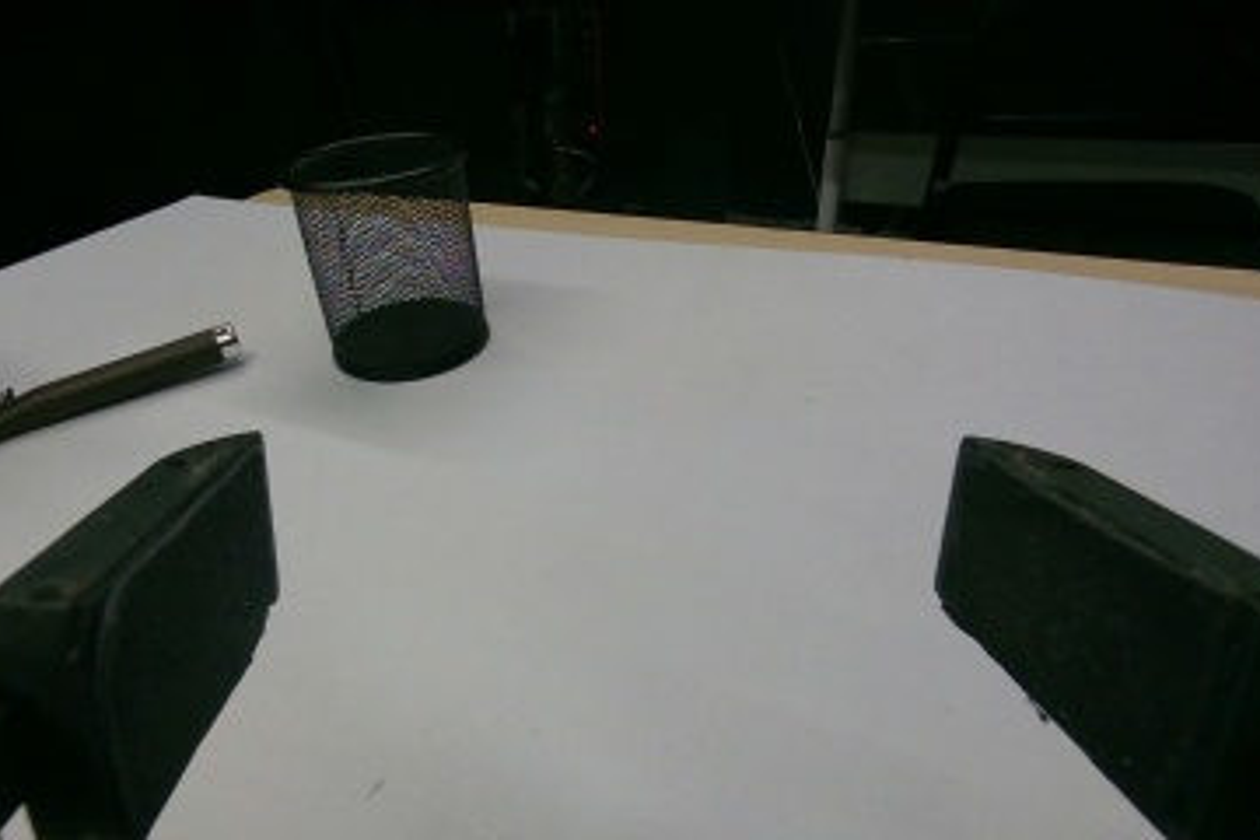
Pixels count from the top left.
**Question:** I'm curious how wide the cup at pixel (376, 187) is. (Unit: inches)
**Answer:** 2.9 inches

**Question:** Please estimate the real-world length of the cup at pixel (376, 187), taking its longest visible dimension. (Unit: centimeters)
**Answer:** 12.8 centimeters

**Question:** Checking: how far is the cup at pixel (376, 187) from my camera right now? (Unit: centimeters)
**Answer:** 31.8 centimeters

